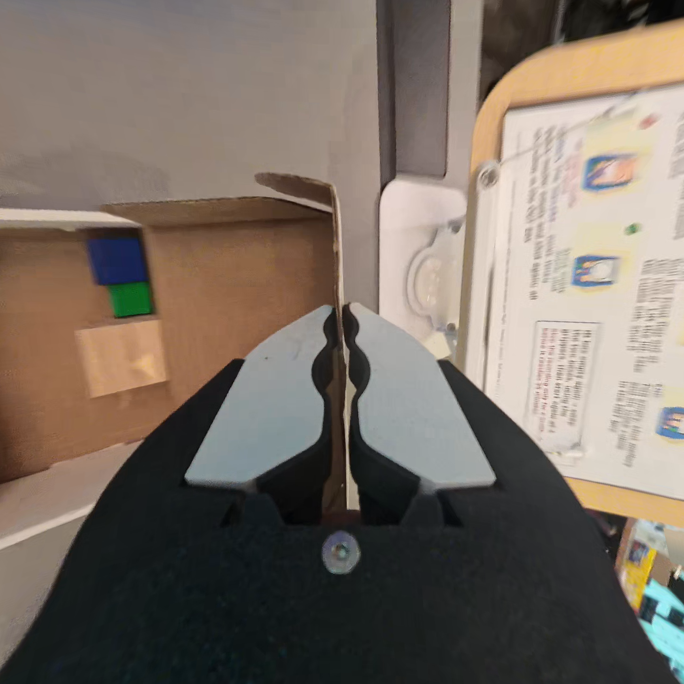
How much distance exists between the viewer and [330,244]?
6.47 inches

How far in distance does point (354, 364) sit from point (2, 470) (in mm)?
231

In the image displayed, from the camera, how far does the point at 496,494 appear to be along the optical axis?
0.062m

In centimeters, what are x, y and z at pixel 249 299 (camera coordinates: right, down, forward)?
(-5.0, -2.4, 17.2)

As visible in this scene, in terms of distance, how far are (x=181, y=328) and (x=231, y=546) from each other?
0.522 ft

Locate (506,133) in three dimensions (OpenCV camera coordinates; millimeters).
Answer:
(114, -145, 215)

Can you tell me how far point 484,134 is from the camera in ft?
0.733

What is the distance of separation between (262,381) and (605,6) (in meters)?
2.984

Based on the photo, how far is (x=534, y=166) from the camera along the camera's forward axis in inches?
8.47

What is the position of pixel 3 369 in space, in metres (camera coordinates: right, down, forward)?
(-0.191, 0.015, 0.182)

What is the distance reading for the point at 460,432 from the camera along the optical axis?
0.073m

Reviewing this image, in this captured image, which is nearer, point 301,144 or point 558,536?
point 558,536

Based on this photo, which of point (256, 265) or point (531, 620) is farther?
point (256, 265)

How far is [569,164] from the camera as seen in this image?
0.209 metres

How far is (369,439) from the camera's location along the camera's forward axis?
0.072 m

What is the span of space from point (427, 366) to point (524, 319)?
0.632 ft

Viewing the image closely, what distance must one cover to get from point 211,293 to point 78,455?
0.486 feet

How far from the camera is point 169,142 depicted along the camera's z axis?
208mm

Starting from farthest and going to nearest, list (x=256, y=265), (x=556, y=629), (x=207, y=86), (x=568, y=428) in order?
(x=568, y=428) > (x=207, y=86) > (x=256, y=265) > (x=556, y=629)

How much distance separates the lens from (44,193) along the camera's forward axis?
17.7 centimetres

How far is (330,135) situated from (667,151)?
0.785ft

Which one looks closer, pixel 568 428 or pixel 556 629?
pixel 556 629

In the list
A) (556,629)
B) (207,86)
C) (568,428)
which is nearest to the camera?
(556,629)
